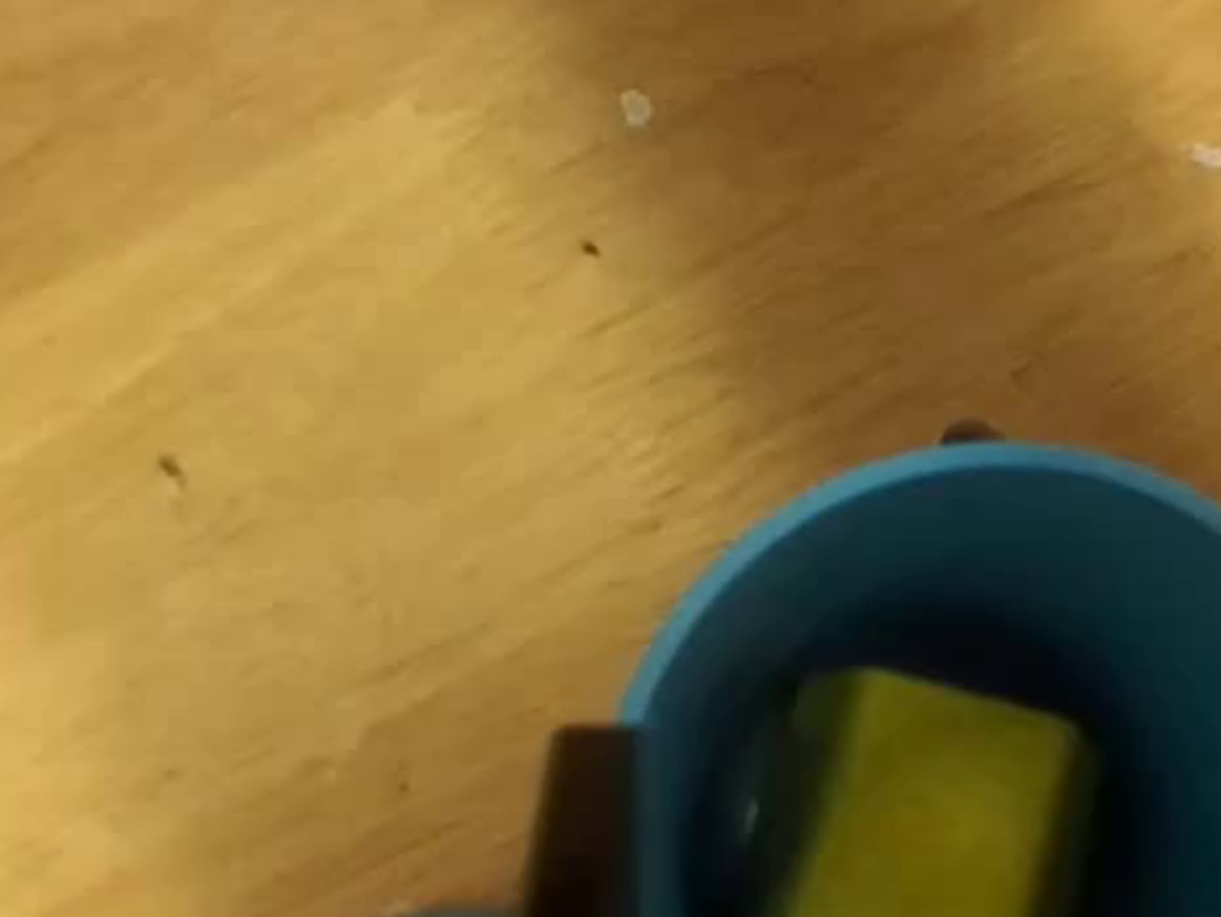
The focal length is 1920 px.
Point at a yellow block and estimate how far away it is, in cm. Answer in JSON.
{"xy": [936, 779], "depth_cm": 23.7}
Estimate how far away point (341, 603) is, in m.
0.288
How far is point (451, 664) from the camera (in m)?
0.288
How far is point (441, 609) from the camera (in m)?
0.289
